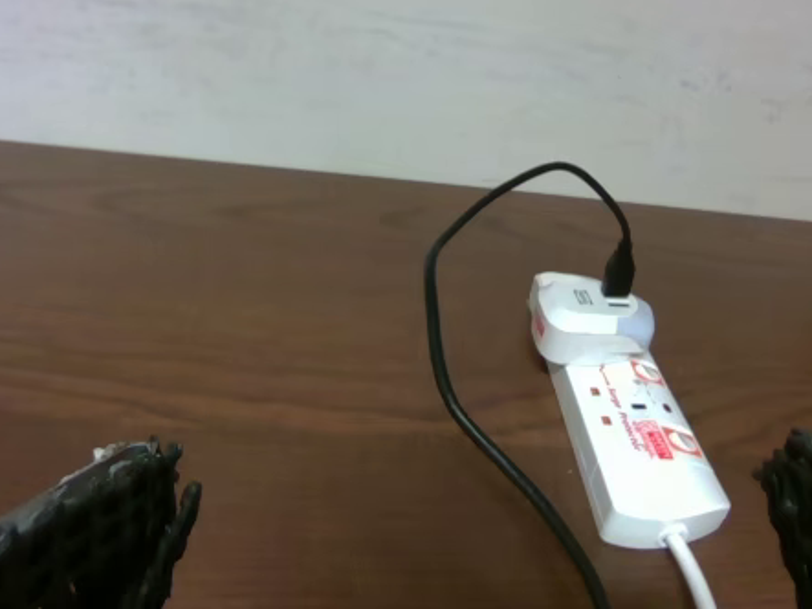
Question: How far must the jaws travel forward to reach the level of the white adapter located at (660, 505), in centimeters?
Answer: 12.9 centimeters

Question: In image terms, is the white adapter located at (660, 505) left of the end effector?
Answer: no

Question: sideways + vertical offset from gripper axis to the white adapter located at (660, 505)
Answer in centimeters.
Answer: 8.9 centimeters to the right, then 13.4 centimeters down

